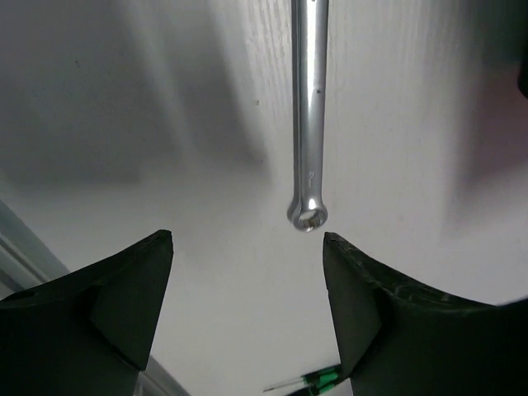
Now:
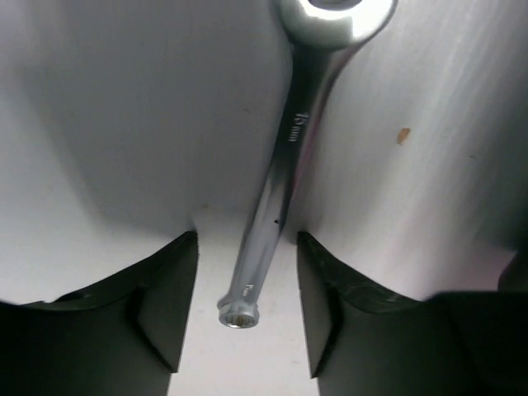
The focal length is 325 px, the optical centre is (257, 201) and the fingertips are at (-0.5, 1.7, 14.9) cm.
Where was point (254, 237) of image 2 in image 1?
[304, 115]
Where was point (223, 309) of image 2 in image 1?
[295, 213]
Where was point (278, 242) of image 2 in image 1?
[324, 114]
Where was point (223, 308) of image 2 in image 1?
[295, 211]
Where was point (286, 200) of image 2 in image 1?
[322, 64]
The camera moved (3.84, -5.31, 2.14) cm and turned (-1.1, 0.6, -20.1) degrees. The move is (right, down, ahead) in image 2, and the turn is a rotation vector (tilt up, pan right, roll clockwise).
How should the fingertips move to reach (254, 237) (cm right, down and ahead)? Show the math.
Match in image 1: (304, 115)
Lens distortion: small
With the camera's turn undone = (304, 115) rotated by (1.1, -0.6, 20.1) degrees = (329, 129)
Disparity in y = 129 - 237 = -108 px
Pixels from centre = 129 - 201 = -72 px
Depth = (focal length · move down - pixels from centre · move ahead) / disparity = (325 · (-5.31) - (-72) · 2.14) / (-108) = (-1725.75 - (-154.08)) / (-108) = -1571.67 / (-108) = 14.6 cm
Right of the camera = (x - centre x) · depth / focal length = (254 - 257) · 14.6 / 325 = -0.1 cm
Down from the camera = (y - centre y) · depth / focal length = (237 - 201) · 14.6 / 325 = 1.6 cm
Offset = (right, down, depth) - fingertips = (-0.1, 1.6, 14.6) - (-0.5, 1.7, 14.9) = (0.4, -0.1, -0.3) cm
Between the fingers? yes
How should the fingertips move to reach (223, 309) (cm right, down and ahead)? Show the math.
Match in image 1: (295, 213)
Lens distortion: small
With the camera's turn undone = (295, 213) rotated by (1.1, -0.6, 20.1) degrees = (286, 219)
Disparity in y = 219 - 309 = -90 px
Pixels from centre = 219 - 201 = 18 px
Depth = (focal length · move down - pixels from centre · move ahead) / disparity = (325 · (-5.31) - 18 · 2.14) / (-90) = (-1725.75 - 38.52) / (-90) = -1764.27 / (-90) = 19.6 cm
Right of the camera = (x - centre x) · depth / focal length = (223 - 257) · 19.6 / 325 = -2.1 cm
Down from the camera = (y - centre y) · depth / focal length = (309 - 201) · 19.6 / 325 = 6.5 cm
Offset = (right, down, depth) - fingertips = (-2.1, 6.5, 19.6) - (-0.5, 1.7, 14.9) = (-1.6, 4.8, 4.7) cm
Between the fingers? no
